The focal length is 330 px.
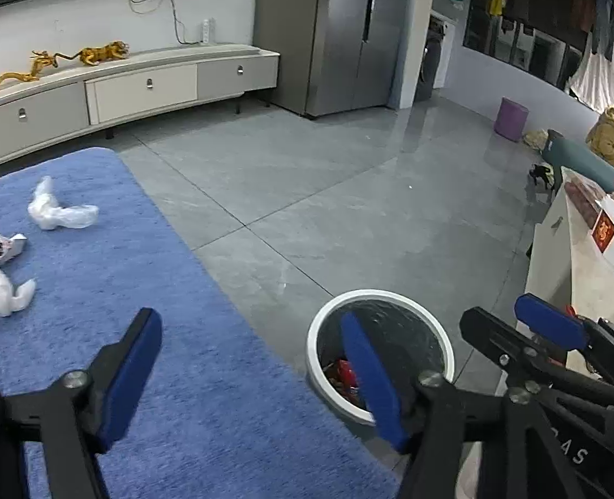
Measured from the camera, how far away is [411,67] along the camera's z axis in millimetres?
2308

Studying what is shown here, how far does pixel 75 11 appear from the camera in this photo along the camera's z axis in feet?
3.23

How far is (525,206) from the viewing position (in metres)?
1.63

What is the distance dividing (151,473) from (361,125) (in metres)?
2.16

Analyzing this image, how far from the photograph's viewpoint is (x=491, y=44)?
276.3 centimetres

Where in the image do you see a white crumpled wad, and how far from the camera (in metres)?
(7, 293), 0.184 metres

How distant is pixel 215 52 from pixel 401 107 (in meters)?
1.66

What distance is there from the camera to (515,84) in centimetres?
272.1

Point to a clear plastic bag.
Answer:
(58, 212)

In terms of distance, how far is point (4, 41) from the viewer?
0.78 meters

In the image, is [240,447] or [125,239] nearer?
[240,447]

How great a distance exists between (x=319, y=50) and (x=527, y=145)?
2536 millimetres

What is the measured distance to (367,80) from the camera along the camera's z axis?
207.6cm

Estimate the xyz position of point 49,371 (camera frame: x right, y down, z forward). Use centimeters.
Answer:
(-17.7, 9.3, 17.2)

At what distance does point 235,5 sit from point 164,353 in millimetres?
2168

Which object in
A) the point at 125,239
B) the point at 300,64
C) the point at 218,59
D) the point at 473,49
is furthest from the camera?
the point at 473,49

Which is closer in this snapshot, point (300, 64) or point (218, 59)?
point (218, 59)

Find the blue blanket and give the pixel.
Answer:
(177, 428)

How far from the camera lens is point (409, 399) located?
7.6 centimetres

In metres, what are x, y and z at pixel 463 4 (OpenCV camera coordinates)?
(1.889, -2.602, 2.632)
